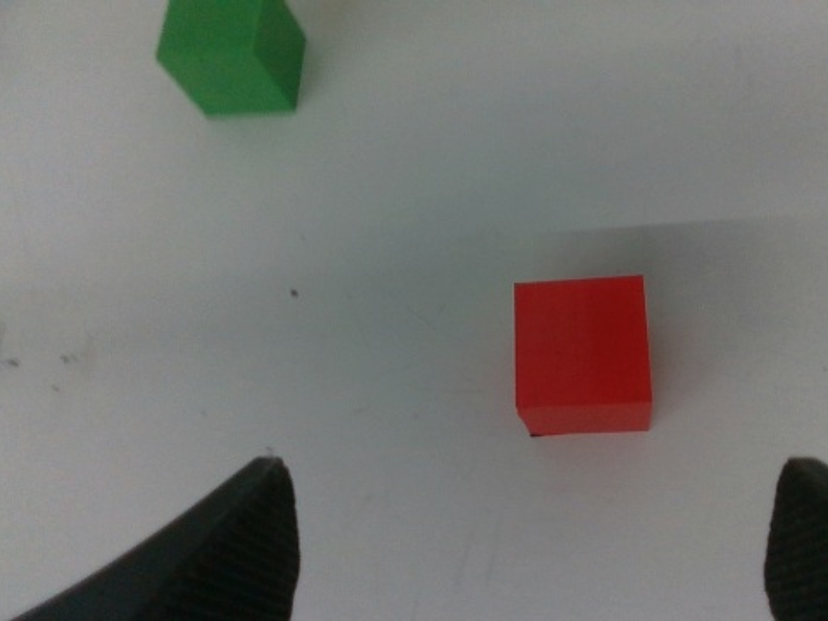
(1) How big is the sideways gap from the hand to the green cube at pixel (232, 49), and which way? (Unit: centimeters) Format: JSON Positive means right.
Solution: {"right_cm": -13.0}
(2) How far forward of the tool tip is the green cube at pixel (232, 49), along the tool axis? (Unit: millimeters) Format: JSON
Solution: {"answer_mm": 289}
